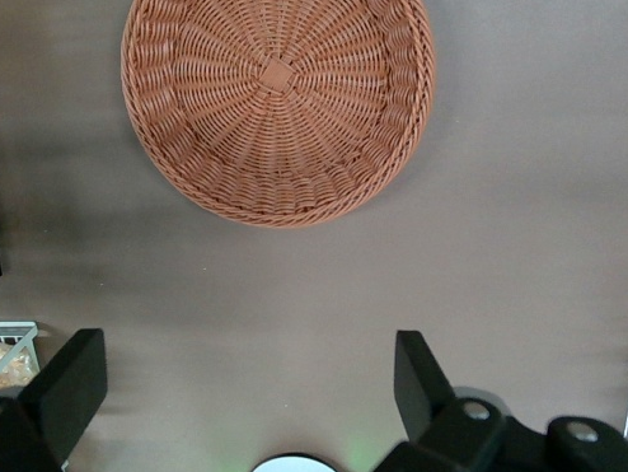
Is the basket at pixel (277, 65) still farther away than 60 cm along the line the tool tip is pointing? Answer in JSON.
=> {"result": false}
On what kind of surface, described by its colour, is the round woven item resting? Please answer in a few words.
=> On a grey surface
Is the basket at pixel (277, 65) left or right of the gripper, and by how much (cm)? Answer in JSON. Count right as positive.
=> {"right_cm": 0.1}
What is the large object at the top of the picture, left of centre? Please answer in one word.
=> Basket
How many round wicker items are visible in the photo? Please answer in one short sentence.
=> There is one round wicker item visible.
